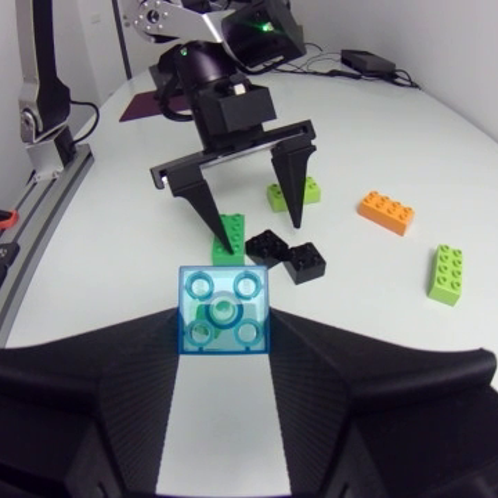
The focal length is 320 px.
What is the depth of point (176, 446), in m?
0.19
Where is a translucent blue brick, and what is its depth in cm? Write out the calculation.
Position in the image: (223, 291)
Edge pixels: (179, 309), (267, 309)
Apparent size = 267 - 179 = 88 px
Real size ~ 3.0 cm
Depth = focal length * real size / apparent size = 320 * 3.0 / 88 = 10.9 cm
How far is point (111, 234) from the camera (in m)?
0.38
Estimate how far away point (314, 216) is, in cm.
36.6
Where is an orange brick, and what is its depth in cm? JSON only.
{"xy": [381, 209], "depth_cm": 33.5}
